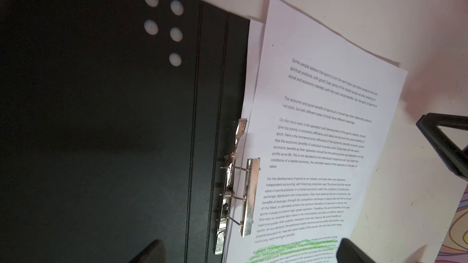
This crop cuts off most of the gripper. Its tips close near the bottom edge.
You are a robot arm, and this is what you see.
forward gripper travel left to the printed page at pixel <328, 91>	134 millimetres.
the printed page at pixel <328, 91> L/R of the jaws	Right.
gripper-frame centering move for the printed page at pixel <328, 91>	90 millimetres right; 59 millimetres up.
